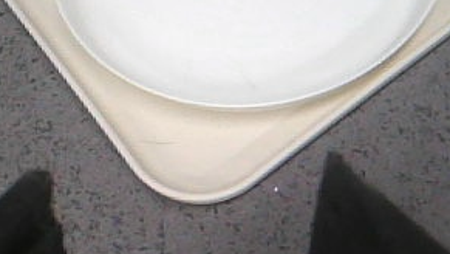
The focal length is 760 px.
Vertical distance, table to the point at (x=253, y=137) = 0 inches
